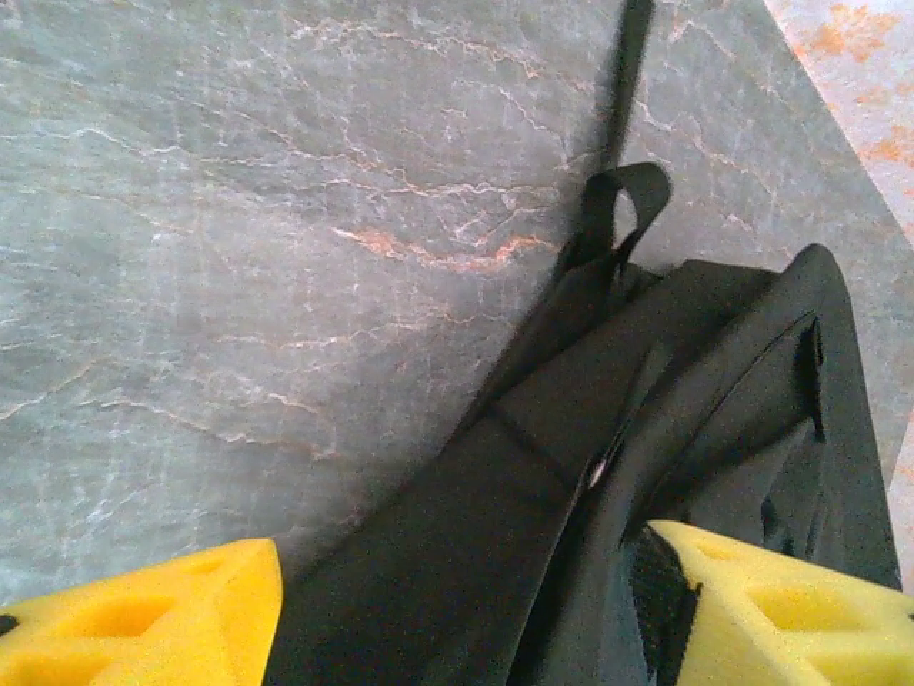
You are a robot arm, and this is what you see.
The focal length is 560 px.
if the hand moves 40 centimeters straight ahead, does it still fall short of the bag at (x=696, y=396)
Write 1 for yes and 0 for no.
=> 0
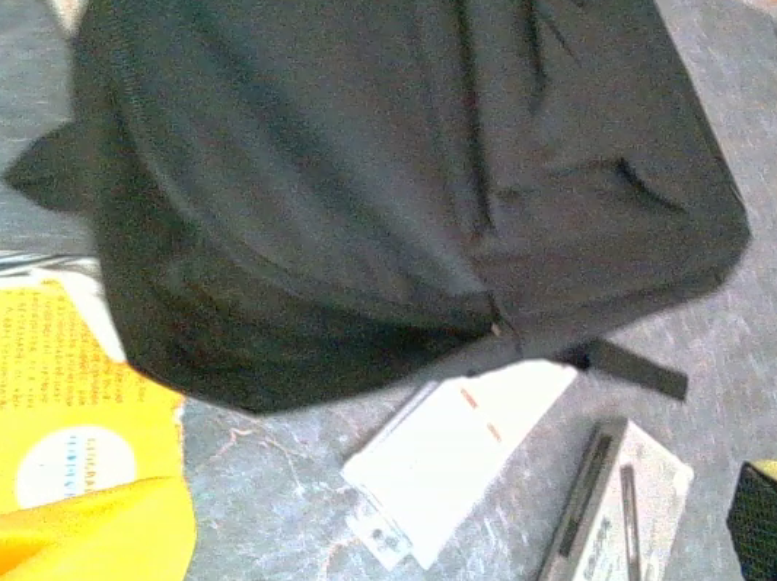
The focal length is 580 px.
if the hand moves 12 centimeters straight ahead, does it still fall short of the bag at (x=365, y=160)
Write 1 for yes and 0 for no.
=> 1
